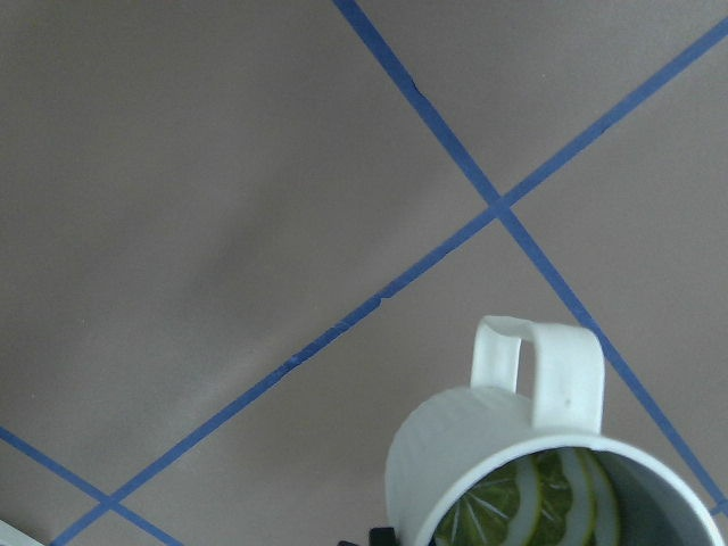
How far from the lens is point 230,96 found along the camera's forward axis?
315 millimetres

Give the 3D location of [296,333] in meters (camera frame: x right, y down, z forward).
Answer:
(-0.050, 0.042, 0.385)

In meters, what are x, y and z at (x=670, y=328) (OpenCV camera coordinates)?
(0.236, 0.040, 0.408)

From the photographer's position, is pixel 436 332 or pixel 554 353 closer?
pixel 554 353

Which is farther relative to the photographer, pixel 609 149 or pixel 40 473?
pixel 40 473

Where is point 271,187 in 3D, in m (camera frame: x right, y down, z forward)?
(-0.060, -0.057, 0.339)

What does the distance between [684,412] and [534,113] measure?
29.3 centimetres

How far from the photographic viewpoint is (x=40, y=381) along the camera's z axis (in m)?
0.385

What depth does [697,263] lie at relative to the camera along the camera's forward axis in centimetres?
38.6

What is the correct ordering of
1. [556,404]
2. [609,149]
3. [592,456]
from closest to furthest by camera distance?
[556,404], [592,456], [609,149]

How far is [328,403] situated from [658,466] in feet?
0.920

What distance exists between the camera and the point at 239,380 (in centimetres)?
39.7

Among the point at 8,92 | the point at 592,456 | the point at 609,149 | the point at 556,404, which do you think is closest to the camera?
the point at 556,404

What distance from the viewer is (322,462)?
1.431ft

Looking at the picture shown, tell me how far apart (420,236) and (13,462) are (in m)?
0.362

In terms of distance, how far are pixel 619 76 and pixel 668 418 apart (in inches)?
11.35

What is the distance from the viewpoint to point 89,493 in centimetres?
43.1

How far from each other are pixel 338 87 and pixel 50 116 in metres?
0.171

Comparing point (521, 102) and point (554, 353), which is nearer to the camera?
point (554, 353)

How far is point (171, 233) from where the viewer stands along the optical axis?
13.64 inches

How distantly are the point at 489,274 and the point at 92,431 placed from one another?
32.3 cm

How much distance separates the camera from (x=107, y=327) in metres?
0.371

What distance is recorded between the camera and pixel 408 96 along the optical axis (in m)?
0.323
